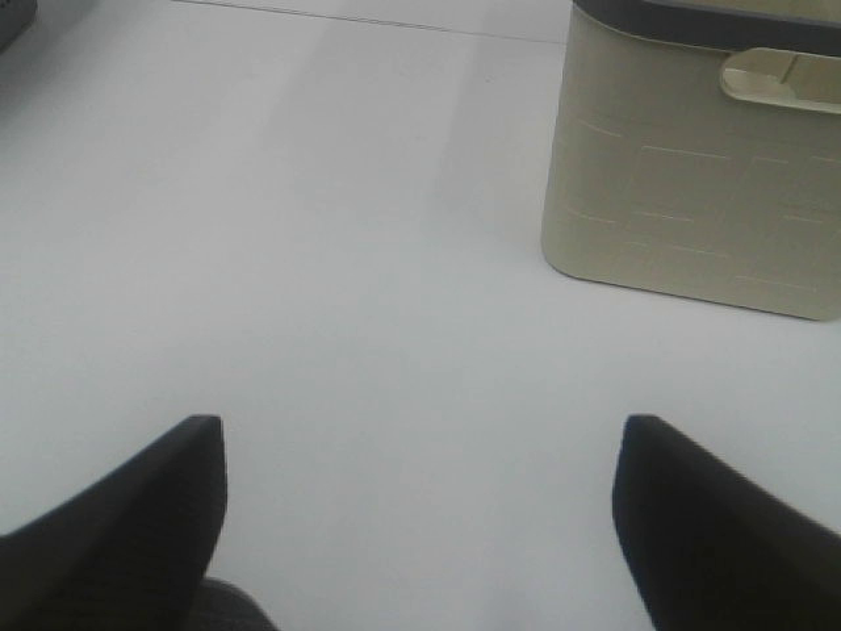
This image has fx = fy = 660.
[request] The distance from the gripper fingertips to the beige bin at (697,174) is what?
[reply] 317 millimeters
